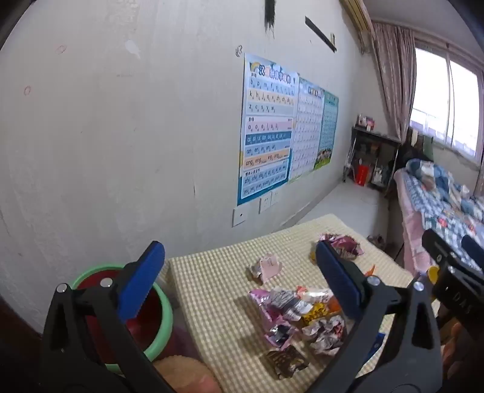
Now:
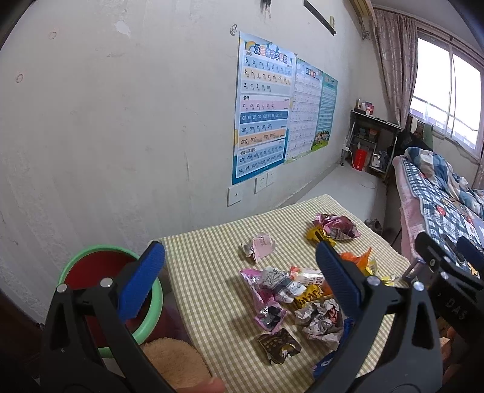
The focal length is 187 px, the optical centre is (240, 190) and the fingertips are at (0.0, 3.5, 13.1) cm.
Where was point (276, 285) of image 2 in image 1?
[284, 304]
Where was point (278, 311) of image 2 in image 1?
[287, 329]
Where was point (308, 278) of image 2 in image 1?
[314, 297]
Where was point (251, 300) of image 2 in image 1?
[259, 319]
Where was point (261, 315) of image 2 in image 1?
[270, 333]
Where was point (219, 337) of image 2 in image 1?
[229, 354]
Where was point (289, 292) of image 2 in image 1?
[297, 310]
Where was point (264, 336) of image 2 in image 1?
[272, 352]
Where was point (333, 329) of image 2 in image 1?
[338, 344]
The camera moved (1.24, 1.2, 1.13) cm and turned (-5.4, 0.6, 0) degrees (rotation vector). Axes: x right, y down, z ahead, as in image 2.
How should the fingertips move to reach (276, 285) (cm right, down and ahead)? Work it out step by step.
In image 1: (284, 304)
Lens distortion: too large to triangulate
Depth ≈ 26.9 cm
Right of the camera ≈ 5.8 cm
Down from the camera ≈ 15.3 cm
Offset = (right, down, depth) − fingertips = (5.8, 15.3, 26.9) − (0.0, 3.5, 13.1) = (5.8, 11.8, 13.8) cm
Between the fingers? no
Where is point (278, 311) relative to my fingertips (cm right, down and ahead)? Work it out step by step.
In image 1: (287, 329)
Lens distortion: too large to triangulate
Depth ≈ 20.9 cm
Right of the camera ≈ 5.1 cm
Down from the camera ≈ 16.3 cm
Offset = (right, down, depth) − fingertips = (5.1, 16.3, 20.9) − (0.0, 3.5, 13.1) = (5.1, 12.8, 7.8) cm
Between the fingers? no
